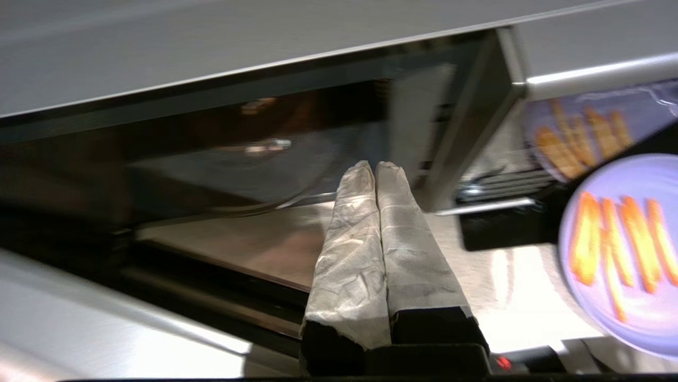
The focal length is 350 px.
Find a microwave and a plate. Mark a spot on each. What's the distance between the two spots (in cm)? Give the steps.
Microwave: at (220, 237), depth ≈ 42.6 cm
Plate: at (639, 176), depth ≈ 36.2 cm
Gap across the image ≈ 47.0 cm
Depth gap = 42.6 - 36.2 = 6.4 cm
Straight-line distance = √(gap across the image² + depth gap²) = √(47.0² + 6.4²) = 47.4 cm
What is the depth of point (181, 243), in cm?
42.6
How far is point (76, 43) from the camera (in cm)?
15.7
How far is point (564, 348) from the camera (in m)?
0.355
